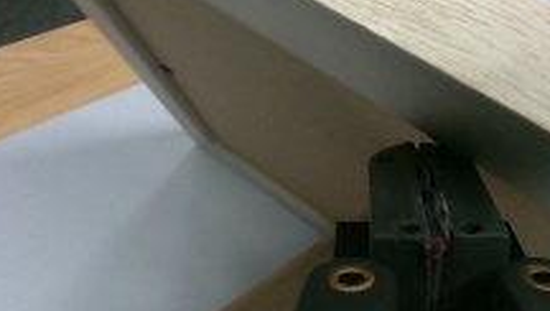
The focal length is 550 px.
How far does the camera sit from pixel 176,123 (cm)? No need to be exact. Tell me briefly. Looking through the camera, pixel 176,123 is about 32 cm away.
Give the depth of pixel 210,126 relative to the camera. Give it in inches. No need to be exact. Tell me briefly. The depth of pixel 210,126 is 11 in.
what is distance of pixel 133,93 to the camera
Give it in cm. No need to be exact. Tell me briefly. From where the picture was taken, pixel 133,93 is about 34 cm away.
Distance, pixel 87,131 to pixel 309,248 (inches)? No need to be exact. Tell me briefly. The distance from pixel 87,131 to pixel 309,248 is 5 in.
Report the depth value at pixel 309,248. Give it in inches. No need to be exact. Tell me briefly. The z-distance from the camera to pixel 309,248 is 11 in.
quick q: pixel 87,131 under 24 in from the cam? yep
